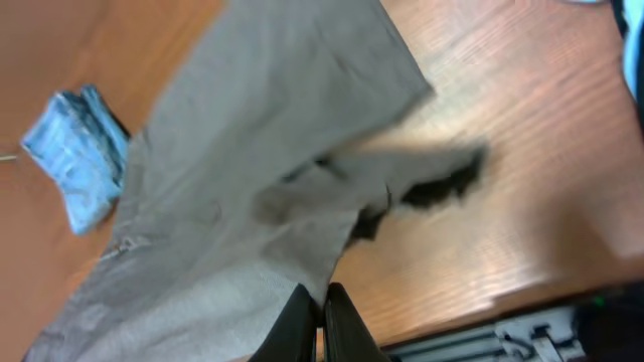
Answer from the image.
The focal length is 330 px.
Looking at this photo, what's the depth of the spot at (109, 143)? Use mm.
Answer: Around 640 mm.
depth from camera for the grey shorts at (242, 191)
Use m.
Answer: Around 0.498 m.
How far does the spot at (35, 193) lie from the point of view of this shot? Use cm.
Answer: Around 88.4 cm.
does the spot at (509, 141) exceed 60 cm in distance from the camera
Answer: No.
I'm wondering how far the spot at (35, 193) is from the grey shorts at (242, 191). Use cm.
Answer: Around 76.3 cm.
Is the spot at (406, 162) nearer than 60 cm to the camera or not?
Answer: Yes.
